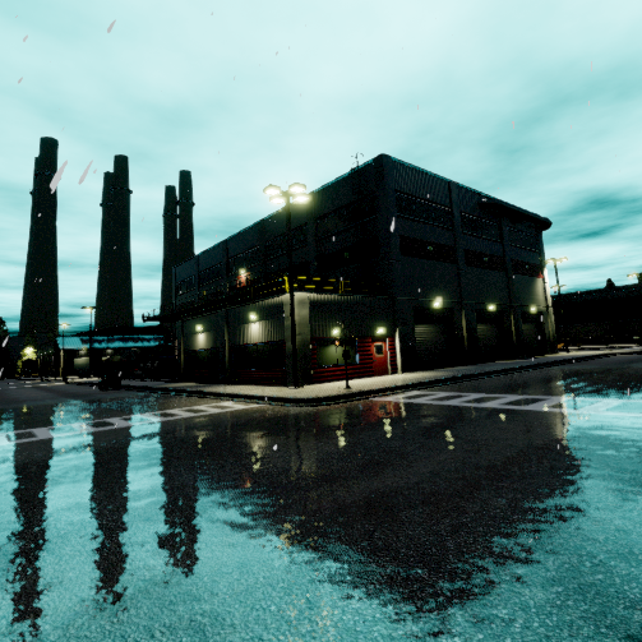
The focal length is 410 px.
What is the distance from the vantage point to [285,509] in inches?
209

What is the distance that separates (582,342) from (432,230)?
50.7 meters

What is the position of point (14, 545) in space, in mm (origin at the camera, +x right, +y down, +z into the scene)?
(-3386, 2474, 4904)

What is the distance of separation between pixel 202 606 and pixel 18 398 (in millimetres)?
34189

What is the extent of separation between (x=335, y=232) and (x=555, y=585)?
29608 millimetres

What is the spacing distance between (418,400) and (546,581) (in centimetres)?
1166

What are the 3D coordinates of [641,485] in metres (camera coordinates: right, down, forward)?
(4.06, 2.07, 5.13)

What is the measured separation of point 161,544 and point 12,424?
15.0 metres

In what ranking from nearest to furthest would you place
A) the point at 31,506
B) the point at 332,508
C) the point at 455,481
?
the point at 332,508 < the point at 455,481 < the point at 31,506

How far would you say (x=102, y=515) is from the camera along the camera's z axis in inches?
222

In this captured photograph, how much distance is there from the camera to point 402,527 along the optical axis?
14.8ft

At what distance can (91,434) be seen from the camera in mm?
12296

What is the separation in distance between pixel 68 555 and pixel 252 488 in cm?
236

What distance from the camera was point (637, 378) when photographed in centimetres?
1688

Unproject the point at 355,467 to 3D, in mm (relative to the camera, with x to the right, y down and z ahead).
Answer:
(590, 2395, 6903)

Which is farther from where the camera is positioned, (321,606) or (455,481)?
(455,481)

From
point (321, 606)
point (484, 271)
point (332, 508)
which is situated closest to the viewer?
point (321, 606)

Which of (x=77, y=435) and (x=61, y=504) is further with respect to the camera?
(x=77, y=435)

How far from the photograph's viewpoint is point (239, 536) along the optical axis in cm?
464

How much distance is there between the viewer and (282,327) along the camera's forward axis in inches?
890

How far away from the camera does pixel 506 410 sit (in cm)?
1136

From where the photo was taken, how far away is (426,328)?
29.1 meters

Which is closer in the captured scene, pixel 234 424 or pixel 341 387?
pixel 234 424
